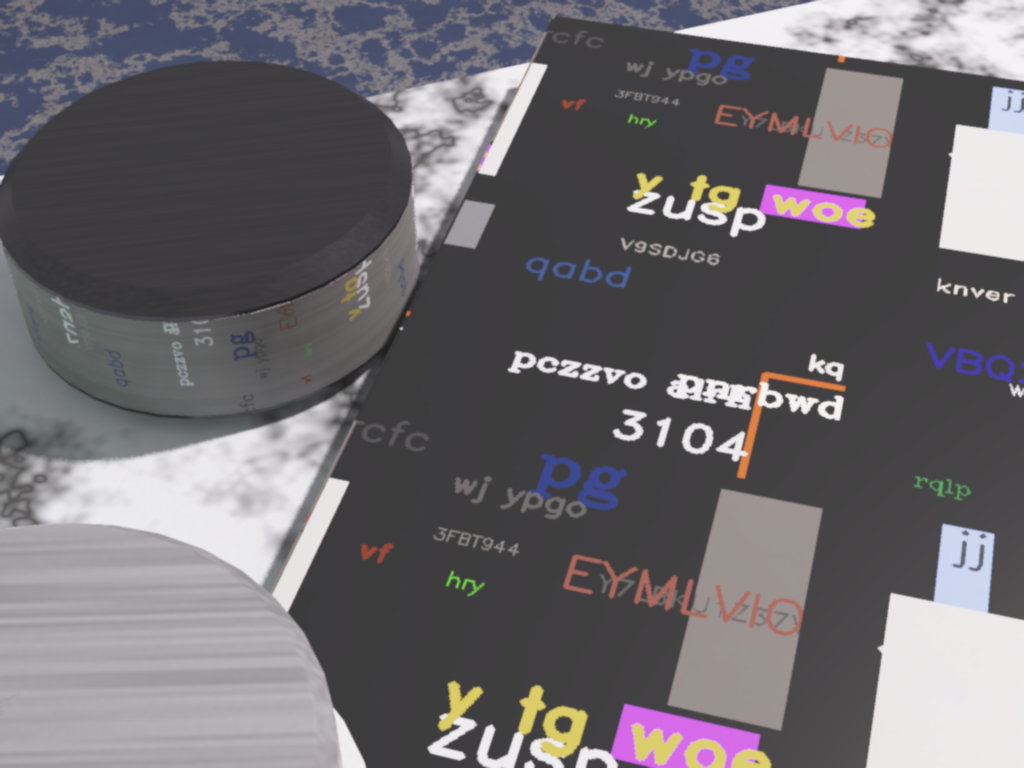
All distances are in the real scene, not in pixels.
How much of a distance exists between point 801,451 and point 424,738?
89mm

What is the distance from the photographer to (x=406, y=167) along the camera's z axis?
1.076 feet

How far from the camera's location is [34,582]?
0.544ft

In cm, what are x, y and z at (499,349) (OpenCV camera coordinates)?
(-0.2, -0.7, 30.7)

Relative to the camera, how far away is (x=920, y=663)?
25.3 centimetres

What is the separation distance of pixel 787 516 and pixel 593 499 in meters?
0.034

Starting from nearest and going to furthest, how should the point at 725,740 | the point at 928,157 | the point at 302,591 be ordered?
1. the point at 725,740
2. the point at 302,591
3. the point at 928,157

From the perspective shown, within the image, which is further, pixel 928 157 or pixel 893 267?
pixel 928 157

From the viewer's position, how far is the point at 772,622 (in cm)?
25.9

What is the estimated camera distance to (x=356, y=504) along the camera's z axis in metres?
0.279

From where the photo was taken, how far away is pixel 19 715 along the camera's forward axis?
15.4 centimetres

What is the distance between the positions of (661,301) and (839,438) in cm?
4.8

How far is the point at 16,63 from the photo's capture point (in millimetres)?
2097

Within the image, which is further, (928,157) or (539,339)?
(928,157)

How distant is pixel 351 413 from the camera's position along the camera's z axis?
0.322m

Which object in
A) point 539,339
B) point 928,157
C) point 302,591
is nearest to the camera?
point 302,591

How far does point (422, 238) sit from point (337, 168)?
4.3 centimetres

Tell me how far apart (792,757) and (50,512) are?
0.149 meters

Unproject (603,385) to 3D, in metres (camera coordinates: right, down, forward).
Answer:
(0.017, 0.000, 0.299)

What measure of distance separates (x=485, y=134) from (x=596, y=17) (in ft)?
5.996

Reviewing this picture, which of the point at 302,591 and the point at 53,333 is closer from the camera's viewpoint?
the point at 302,591

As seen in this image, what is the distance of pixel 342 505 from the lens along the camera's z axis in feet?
0.914

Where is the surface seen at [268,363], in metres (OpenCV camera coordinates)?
(-0.047, -0.004, 0.309)
